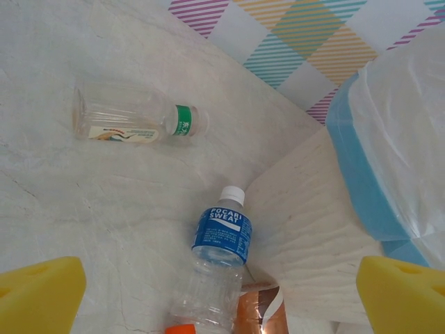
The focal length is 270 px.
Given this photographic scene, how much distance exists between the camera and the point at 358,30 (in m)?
0.46

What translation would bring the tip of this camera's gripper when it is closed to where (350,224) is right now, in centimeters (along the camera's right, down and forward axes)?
(10.7, 1.1, 12.9)

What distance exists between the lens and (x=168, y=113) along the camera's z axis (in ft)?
1.15

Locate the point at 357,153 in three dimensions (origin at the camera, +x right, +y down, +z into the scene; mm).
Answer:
(108, -11, 212)

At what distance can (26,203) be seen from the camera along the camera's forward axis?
261mm

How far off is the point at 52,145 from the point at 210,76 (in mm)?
279

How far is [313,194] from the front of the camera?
260 mm

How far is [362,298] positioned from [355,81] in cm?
21.9

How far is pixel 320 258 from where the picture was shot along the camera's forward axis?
0.836 ft

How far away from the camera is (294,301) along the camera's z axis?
0.31 metres

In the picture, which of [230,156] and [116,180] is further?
[230,156]

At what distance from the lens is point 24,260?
0.24 metres

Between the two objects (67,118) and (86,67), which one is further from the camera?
(86,67)

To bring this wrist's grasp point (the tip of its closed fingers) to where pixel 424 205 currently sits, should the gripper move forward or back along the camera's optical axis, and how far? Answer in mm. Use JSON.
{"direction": "forward", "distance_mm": 75}

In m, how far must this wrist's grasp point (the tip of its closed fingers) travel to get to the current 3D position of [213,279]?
0.22

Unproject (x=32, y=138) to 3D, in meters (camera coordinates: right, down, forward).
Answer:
(-0.198, -0.032, 0.288)

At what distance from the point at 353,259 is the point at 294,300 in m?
0.12

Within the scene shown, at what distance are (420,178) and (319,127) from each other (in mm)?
442

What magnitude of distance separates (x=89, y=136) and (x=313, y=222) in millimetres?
249

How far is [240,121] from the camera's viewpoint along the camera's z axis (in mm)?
469

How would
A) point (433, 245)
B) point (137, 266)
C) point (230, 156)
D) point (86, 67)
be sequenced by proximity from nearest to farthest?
point (433, 245) → point (137, 266) → point (86, 67) → point (230, 156)

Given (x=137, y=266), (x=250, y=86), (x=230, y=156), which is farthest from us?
(x=250, y=86)

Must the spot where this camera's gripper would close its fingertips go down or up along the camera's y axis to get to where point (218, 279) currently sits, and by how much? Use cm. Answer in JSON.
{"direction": "down", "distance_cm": 8.3}

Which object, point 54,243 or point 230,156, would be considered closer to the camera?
point 54,243

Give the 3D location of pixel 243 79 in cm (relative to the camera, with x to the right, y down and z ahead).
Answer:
(4.8, -17.0, 52.3)

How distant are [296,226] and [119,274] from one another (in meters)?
0.19

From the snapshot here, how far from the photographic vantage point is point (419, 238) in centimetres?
17.4
